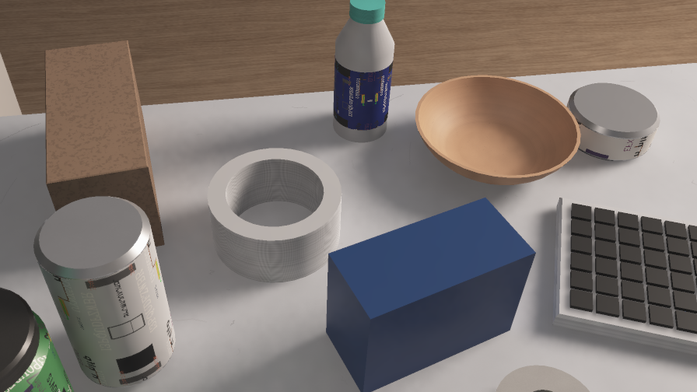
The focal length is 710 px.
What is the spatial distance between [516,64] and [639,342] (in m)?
1.867

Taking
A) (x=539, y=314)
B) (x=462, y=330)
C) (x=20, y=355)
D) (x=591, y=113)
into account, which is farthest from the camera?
(x=591, y=113)

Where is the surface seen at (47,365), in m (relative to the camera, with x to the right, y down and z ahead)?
(-0.171, 0.096, 0.402)

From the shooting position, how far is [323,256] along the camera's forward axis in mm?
552

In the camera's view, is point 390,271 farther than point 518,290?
No

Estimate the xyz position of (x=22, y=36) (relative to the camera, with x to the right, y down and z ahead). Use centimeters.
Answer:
(-104.6, -51.1, 228.0)

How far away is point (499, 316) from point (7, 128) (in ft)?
1.581

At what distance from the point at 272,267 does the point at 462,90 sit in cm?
27.9

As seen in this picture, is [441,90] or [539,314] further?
[441,90]

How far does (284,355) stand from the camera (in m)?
0.501

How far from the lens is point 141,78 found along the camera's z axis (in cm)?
214.0

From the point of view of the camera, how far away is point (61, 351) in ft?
1.627

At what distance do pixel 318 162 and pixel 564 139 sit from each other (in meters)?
0.235

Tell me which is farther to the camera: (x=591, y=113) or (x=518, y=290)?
(x=591, y=113)

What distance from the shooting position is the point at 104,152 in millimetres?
520

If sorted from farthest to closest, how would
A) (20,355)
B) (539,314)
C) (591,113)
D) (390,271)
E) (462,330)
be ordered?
(591,113), (539,314), (462,330), (390,271), (20,355)

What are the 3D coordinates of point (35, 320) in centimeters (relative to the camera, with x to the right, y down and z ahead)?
(-17.7, 7.0, 40.2)

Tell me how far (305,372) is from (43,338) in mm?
172

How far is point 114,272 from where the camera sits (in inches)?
15.73

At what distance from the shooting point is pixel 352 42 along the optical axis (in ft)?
1.991

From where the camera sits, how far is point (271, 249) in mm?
521

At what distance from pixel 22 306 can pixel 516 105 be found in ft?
1.569

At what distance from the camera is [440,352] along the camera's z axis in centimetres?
49.4
